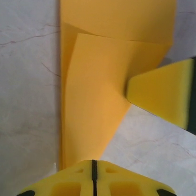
Relative to the jaws and in their own frame, the sheet located at (100, 95) is 0.4 cm right, 2.8 cm up and 2.9 cm forward.
